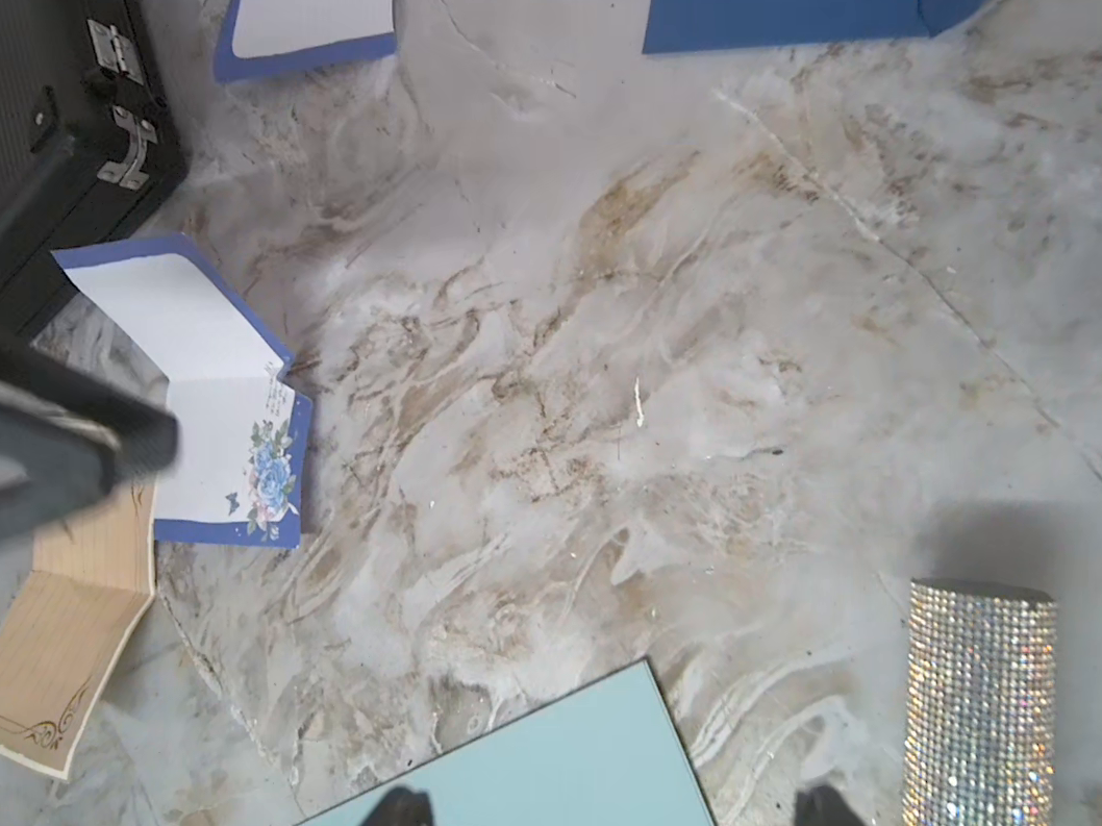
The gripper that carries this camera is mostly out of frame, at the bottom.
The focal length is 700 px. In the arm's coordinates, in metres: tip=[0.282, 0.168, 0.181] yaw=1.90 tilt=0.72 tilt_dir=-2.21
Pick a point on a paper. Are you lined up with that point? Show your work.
Paper: pixel (230, 495)
Where the gripper would land if it went straight down: (835, 634)
Offset right in the picture ≈ -0.303 m
Offset up in the picture ≈ 0.047 m
Picture right, in the arm's axes = (cos(yaw), sin(yaw)) = (cos(1.90), sin(1.90)) = (-0.323, 0.946)
Picture up, in the arm's axes = (-sin(yaw), cos(yaw)) = (-0.946, -0.323)
Move = offset right · picture right + offset up · picture up = -0.303 · (-0.323, 0.946) + 0.047 · (-0.946, -0.323) = (0.053, -0.302) m
New position = tip + move = (0.282, 0.168) + (0.053, -0.302) = (0.335, -0.134) m
Distance to move = √(0.053² + (-0.302)²) = 0.307 m
Lined up (within 0.02 m)? 0.307 ≥ 0.02, so no
